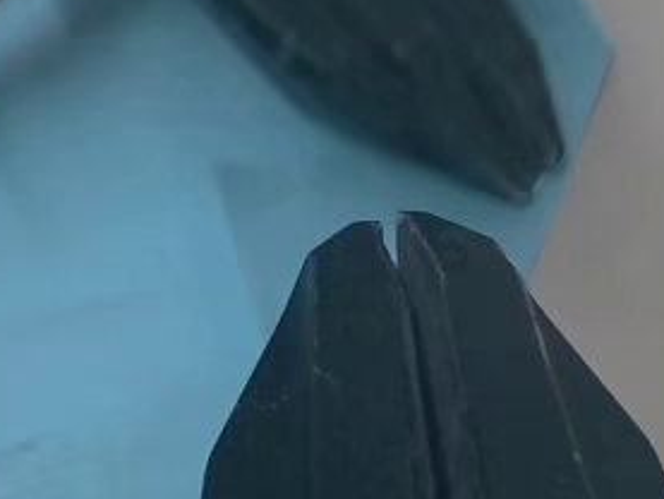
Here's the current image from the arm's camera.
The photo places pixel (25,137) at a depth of 0.154 m.
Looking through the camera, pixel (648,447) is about 0.068 m away.
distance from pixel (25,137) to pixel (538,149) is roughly 0.083 m
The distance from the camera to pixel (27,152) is 0.152 m.
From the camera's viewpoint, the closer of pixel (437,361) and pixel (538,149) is pixel (437,361).
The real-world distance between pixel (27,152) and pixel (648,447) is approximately 0.115 m.
